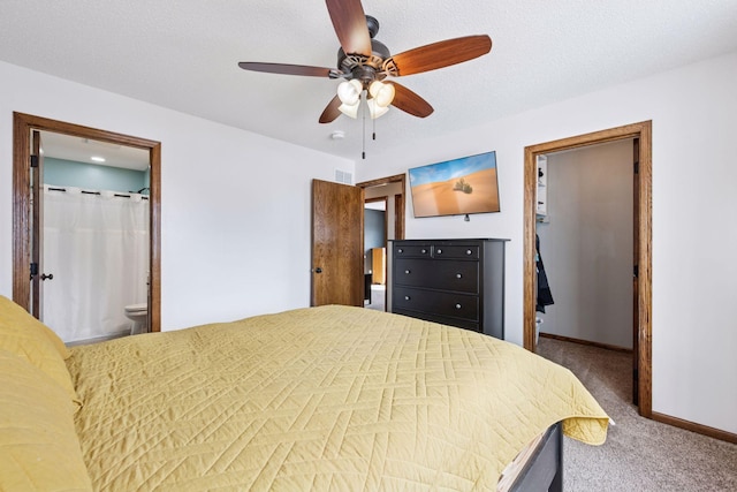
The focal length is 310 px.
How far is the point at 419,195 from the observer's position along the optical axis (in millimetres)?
3588

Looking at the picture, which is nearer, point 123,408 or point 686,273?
point 123,408

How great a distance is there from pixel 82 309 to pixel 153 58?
3531mm

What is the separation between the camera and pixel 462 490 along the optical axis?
2.43ft

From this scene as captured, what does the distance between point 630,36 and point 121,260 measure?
571 cm

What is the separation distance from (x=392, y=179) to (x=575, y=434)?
317 cm

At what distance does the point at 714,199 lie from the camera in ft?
6.58

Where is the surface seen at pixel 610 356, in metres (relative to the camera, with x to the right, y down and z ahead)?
(2.67, 1.22, 3.37)

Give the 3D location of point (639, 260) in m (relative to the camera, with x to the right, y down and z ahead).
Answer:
(2.02, 0.11, 2.28)

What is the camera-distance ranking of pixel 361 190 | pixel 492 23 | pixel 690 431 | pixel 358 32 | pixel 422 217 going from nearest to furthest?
pixel 358 32 → pixel 492 23 → pixel 690 431 → pixel 422 217 → pixel 361 190

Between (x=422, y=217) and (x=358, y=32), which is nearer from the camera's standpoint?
(x=358, y=32)

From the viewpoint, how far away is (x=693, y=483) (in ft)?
5.26

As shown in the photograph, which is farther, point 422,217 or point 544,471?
point 422,217

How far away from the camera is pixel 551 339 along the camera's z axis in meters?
4.03

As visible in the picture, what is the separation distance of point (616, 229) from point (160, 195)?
4.88m

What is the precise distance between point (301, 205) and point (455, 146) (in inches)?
76.4

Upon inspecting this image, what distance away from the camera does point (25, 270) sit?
2.23 m

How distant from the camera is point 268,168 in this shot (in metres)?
3.54

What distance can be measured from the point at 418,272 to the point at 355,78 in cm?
196

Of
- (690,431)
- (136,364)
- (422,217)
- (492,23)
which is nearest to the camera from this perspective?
(136,364)

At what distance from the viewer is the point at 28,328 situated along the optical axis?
38.0 inches

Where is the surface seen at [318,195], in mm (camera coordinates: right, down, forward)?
(-630, -637, 3852)

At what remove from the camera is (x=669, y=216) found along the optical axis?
2.15 metres
